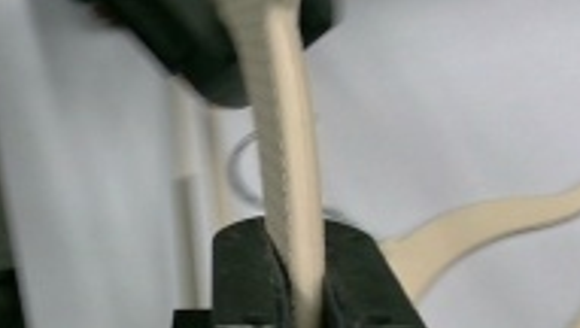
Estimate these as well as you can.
<question>In three-dimensional space, how far apart are point (359, 323) and point (484, 317)?</question>
<answer>17.5 centimetres</answer>
<question>At what distance from the camera does point (168, 223) appear?</question>
<answer>26.1 centimetres</answer>
<question>How far does the camera sit from point (384, 98)?</question>
<answer>30.8 centimetres</answer>
<question>Along the viewing direction, how far away is point (405, 141)?</question>
<answer>29.0 centimetres</answer>
<question>Check whether the distance from the camera to point (484, 317) is below 15 centimetres. (yes/no)</question>
<answer>no</answer>
<question>Could you estimate how far point (532, 171) is from the camera?</question>
<answer>27.9 centimetres</answer>
